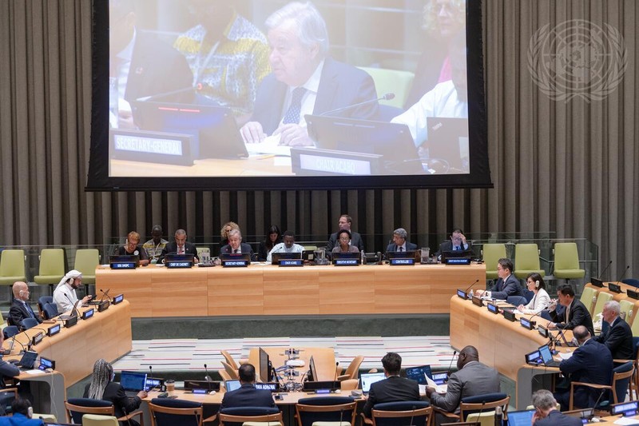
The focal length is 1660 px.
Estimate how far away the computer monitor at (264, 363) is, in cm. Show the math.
Edge pixels: (262, 348), (263, 382)
Actual span ~ 32.0 cm
Apparent span = sqrt((263 - 262)**2 + (382 - 348)**2) = 34 px
Depth = focal length * actual span / apparent span = 1660 * 32.0 / 34 = 1562.4 cm
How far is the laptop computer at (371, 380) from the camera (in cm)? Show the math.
Edge pixels: (359, 378), (385, 378)
Actual span ~ 22.8 cm
Apparent span = 385 - 359 = 26 px
Depth = focal length * actual span / apparent span = 1660 * 22.8 / 26 = 1455.7 cm
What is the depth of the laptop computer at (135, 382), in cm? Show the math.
Edge pixels: (119, 381), (146, 381)
Actual span ~ 23.7 cm
Apparent span = 146 - 119 = 27 px
Depth = focal length * actual span / apparent span = 1660 * 23.7 / 27 = 1457.1 cm
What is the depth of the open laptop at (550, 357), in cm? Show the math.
Edge pixels: (541, 346), (557, 367)
Actual span ~ 24.4 cm
Apparent span = sqrt((557 - 541)**2 + (367 - 346)**2) = 26 px
Depth = focal length * actual span / apparent span = 1660 * 24.4 / 26 = 1557.8 cm
